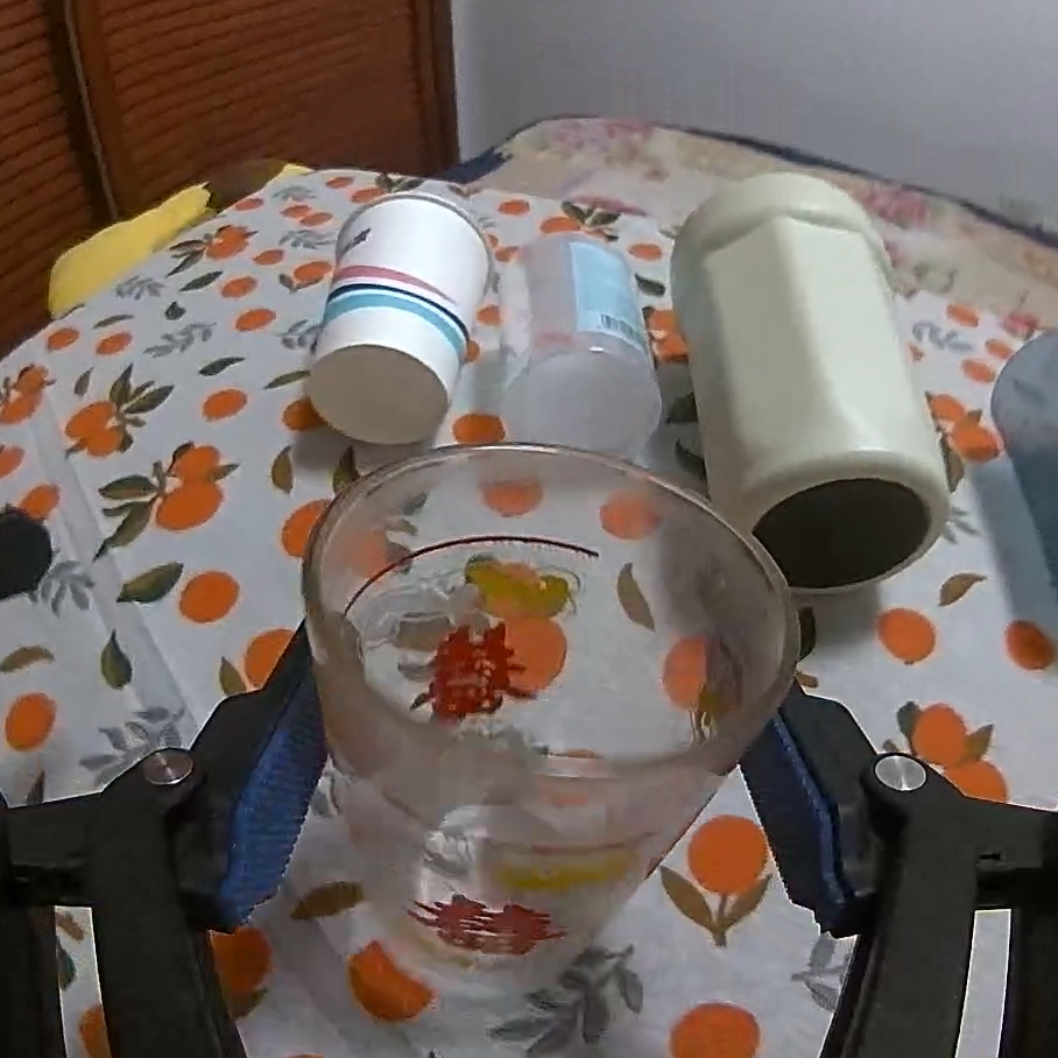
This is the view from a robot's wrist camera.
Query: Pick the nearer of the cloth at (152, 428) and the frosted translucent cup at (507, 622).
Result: the frosted translucent cup
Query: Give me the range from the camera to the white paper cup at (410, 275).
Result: 10.0 inches
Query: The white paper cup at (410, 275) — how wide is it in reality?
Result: 2.1 inches
